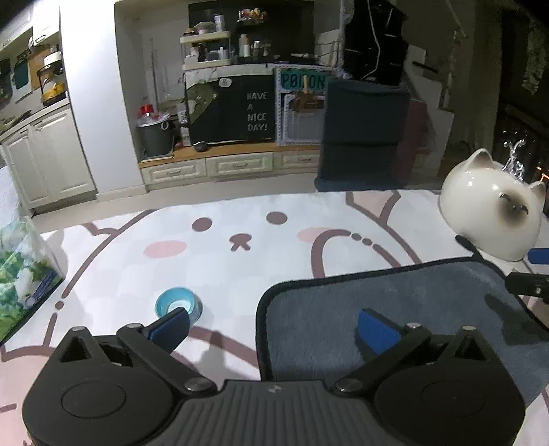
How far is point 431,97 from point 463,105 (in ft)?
2.913

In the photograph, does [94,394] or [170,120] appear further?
[170,120]

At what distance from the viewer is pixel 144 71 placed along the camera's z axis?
1479mm

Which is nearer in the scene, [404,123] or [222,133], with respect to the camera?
[404,123]

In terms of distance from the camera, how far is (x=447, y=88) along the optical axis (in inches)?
57.85

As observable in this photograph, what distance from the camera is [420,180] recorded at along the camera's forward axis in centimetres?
196.0

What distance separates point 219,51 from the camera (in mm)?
1305

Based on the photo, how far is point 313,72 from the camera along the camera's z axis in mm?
1407

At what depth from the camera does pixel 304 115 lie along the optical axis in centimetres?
160.3

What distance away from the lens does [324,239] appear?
0.278 m

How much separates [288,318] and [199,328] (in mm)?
75

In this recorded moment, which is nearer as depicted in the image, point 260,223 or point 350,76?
point 260,223

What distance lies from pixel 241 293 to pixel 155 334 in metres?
0.126

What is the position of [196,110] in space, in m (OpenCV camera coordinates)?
(-0.546, -0.979, 1.551)

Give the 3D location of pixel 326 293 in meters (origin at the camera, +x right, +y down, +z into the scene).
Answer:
(0.046, 0.037, 0.216)

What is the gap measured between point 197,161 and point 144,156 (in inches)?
17.56

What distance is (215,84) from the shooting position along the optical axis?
144.0 centimetres

